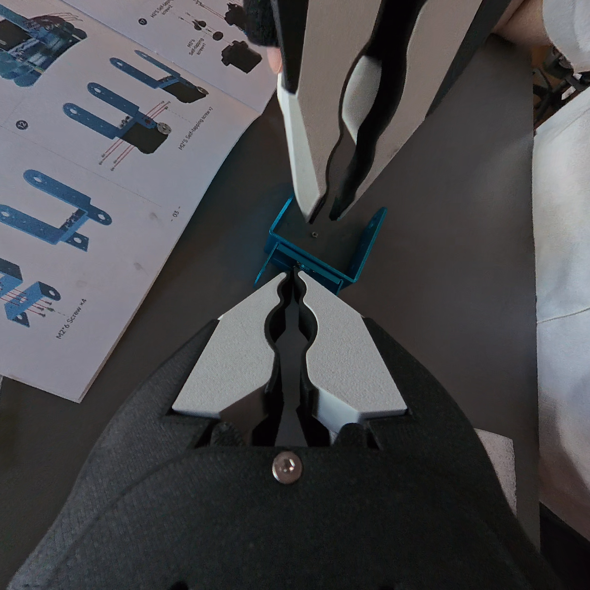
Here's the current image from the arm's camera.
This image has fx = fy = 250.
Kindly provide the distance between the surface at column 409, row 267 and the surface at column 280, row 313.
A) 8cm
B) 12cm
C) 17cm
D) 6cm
B
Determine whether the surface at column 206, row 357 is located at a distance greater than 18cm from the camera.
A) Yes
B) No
B
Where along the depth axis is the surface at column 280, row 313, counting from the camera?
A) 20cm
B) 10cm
B
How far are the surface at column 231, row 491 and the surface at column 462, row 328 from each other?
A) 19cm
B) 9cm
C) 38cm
A
